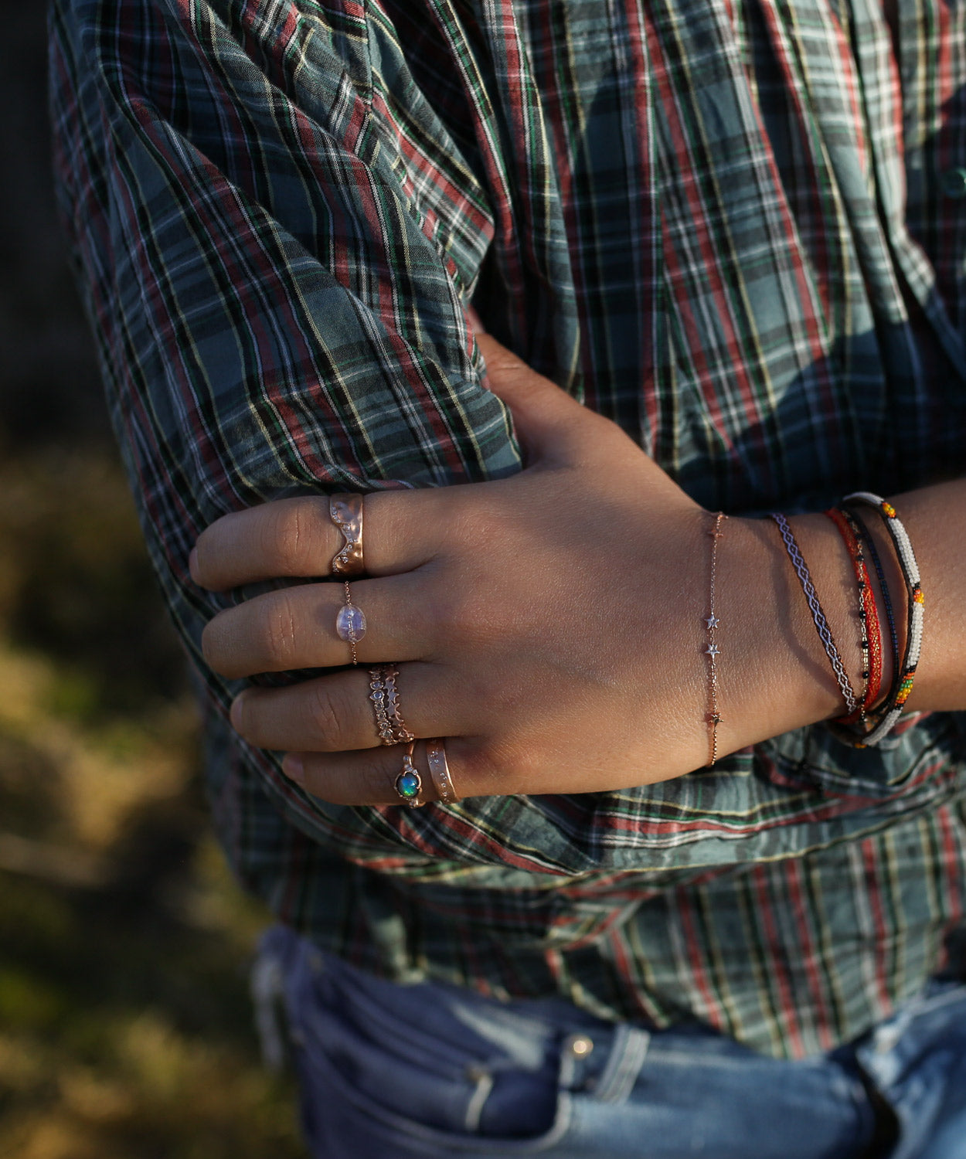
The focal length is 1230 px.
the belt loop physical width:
1.0 centimetres.
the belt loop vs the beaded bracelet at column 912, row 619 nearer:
The beaded bracelet.
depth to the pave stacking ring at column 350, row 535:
28.0 centimetres.
